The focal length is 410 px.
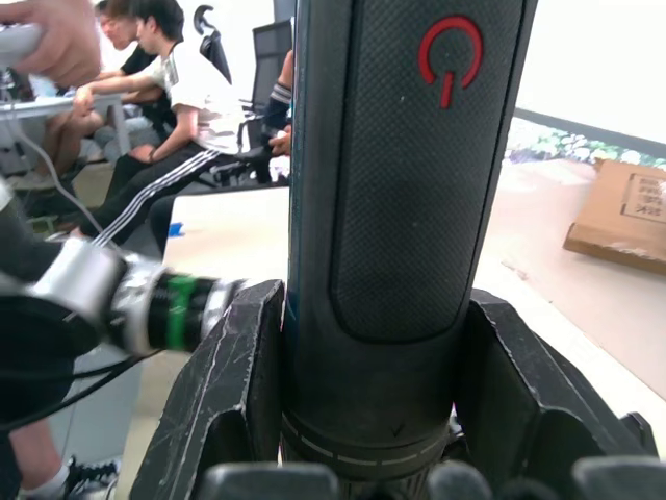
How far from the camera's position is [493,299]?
3.10 inches

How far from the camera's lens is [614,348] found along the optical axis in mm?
352

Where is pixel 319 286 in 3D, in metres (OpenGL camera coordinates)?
(-0.003, -0.007, -0.067)

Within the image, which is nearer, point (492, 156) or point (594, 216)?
point (492, 156)

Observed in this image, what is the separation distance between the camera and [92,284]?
0.829ft

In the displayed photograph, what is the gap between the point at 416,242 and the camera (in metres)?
0.063

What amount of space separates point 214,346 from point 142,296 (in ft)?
0.717

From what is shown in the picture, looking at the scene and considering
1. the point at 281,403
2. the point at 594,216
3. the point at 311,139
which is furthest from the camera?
the point at 594,216

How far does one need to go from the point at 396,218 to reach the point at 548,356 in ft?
0.108

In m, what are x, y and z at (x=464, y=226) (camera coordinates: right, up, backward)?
(0.020, 0.002, -0.064)

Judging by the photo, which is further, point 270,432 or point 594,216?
point 594,216

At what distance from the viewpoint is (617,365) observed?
0.334 metres

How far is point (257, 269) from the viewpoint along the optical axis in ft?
1.520

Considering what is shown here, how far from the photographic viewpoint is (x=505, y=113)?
60 mm

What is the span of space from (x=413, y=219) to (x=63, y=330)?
25.7 centimetres

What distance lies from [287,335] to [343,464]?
2.7 centimetres

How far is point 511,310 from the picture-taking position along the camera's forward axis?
2.97 inches

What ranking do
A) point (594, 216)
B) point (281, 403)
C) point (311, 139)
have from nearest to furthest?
point (311, 139)
point (281, 403)
point (594, 216)

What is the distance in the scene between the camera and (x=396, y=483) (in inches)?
3.21

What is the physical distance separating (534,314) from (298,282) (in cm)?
38.4

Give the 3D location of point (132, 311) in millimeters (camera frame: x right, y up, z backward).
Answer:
(-129, -44, -255)

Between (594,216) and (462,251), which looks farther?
(594,216)
